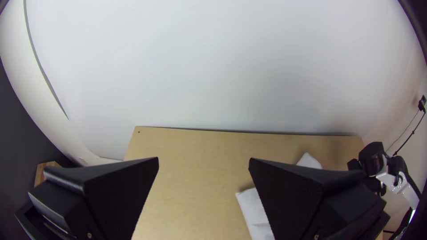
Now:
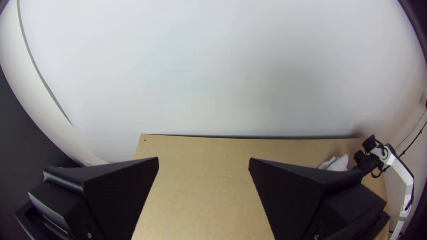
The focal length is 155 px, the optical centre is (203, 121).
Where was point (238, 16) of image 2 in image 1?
[232, 16]
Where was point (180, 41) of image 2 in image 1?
[178, 36]
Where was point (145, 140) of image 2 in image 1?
[139, 132]
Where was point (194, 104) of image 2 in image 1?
[188, 97]
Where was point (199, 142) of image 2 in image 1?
[191, 135]
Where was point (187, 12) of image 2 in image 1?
[186, 11]
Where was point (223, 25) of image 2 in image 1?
[217, 23]
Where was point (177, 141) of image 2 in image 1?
[170, 133]
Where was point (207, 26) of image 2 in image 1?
[204, 23]
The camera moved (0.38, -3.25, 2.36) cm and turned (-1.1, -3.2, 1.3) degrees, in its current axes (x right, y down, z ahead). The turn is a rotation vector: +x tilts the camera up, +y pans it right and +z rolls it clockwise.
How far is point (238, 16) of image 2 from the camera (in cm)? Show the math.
Match in image 1: (232, 16)
Lens distortion: too large to triangulate
Estimated depth ≈ 24.3 cm
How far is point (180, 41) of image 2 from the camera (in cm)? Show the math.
Match in image 1: (178, 36)
Lens distortion: too large to triangulate
Estimated depth ≈ 28.9 cm
